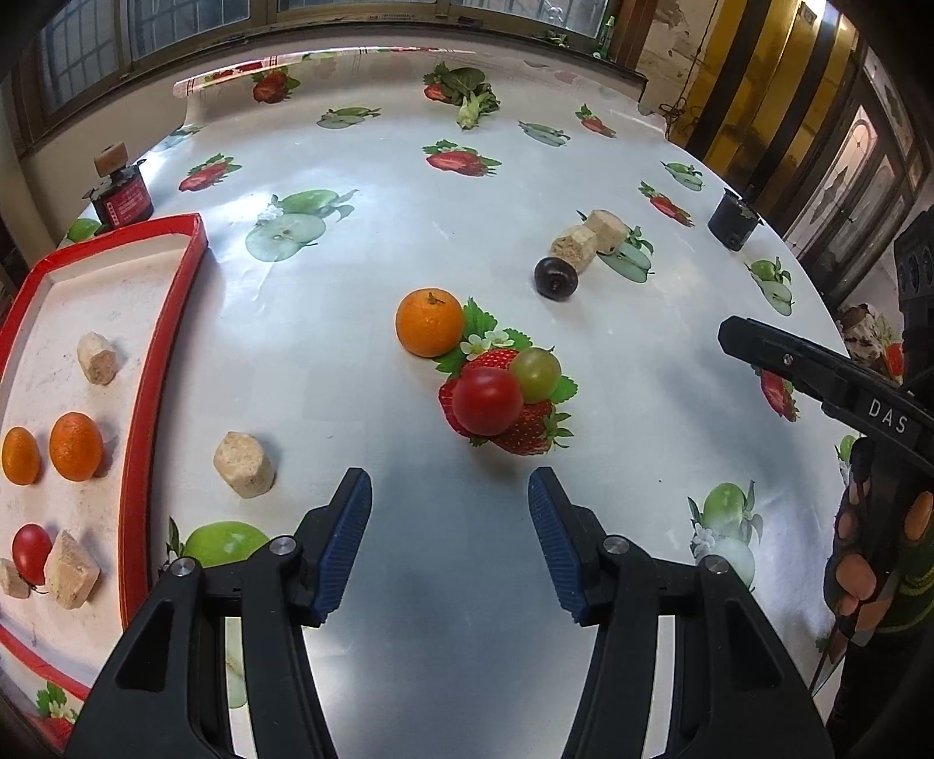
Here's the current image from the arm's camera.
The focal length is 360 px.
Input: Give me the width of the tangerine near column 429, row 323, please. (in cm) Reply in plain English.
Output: The breadth of the tangerine near column 429, row 323 is about 3.4 cm.
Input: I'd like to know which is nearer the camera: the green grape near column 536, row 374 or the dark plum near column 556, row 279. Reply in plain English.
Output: Between the dark plum near column 556, row 279 and the green grape near column 536, row 374, the nearer to the camera turns out to be the green grape.
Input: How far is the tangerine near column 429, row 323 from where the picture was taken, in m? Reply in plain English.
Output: In camera coordinates, the tangerine near column 429, row 323 has a depth of 0.166 m.
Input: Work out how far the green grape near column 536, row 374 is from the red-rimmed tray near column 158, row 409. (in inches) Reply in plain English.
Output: The straight-line distance between the green grape near column 536, row 374 and the red-rimmed tray near column 158, row 409 is 7.9 in.
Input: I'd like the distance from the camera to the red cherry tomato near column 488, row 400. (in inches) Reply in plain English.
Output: The range from the camera to the red cherry tomato near column 488, row 400 is 5.8 in.
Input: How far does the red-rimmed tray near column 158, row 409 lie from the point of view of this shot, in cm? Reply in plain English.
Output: The depth of the red-rimmed tray near column 158, row 409 is 14.8 cm.
